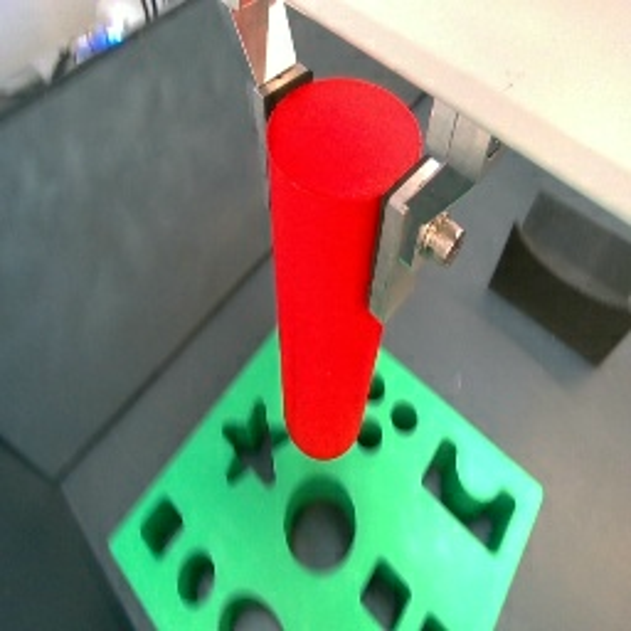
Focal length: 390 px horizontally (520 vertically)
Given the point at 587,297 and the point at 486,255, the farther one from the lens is the point at 486,255.
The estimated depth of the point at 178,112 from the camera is 39.3 centimeters.
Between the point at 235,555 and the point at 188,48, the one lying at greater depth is the point at 188,48.
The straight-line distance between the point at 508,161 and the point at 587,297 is 22.1 centimeters.
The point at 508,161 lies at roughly 51.6 centimeters from the camera.
